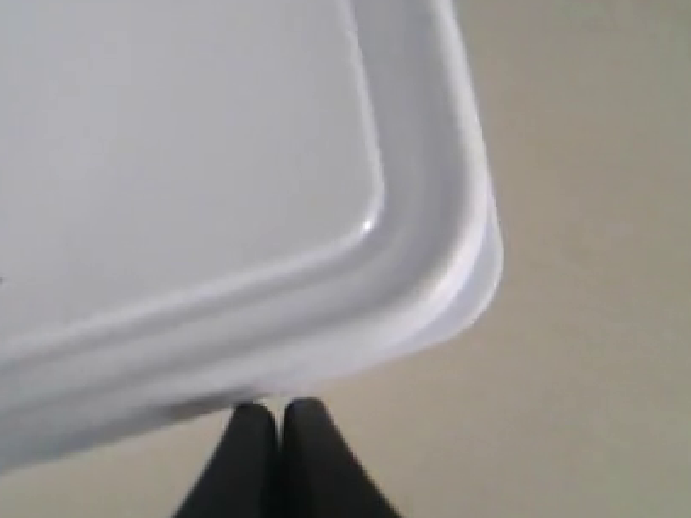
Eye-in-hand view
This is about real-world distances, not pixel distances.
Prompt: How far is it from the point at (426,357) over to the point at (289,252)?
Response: 3.8 centimetres.

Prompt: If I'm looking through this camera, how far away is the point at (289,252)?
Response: 18.8 centimetres.

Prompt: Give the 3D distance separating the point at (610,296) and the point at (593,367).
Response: 1.6 centimetres.

